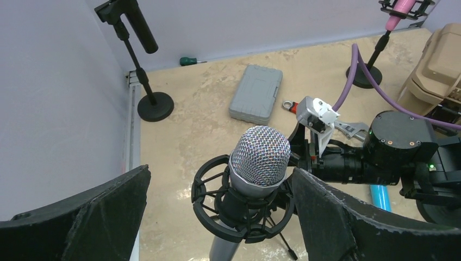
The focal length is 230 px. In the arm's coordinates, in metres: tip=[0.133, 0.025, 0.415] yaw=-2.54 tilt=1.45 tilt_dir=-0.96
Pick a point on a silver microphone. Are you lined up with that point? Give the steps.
Silver microphone: pixel (260, 155)
Going straight down, the gripper lands at: (229, 206)
Error right in the image ~ 0.027 m
Error up in the image ~ 0.019 m
Image right, in the arm's axes = (cos(yaw), sin(yaw)) = (cos(-2.54), sin(-2.54)) = (-0.824, -0.566)
Image up, in the arm's axes = (-sin(yaw), cos(yaw)) = (0.566, -0.824)
Move = error right * image right + error up * image up = 0.027 * (-0.824, -0.566) + 0.019 * (0.566, -0.824) = (-0.011, -0.031) m
Target = tip + move = (0.133, 0.025) + (-0.011, -0.031) = (0.122, -0.006) m
Distance to move = sqrt((-0.011)**2 + (-0.031)**2) = 0.033 m
Lined up (within 0.02 m)? 0.033 >= 0.02, so no
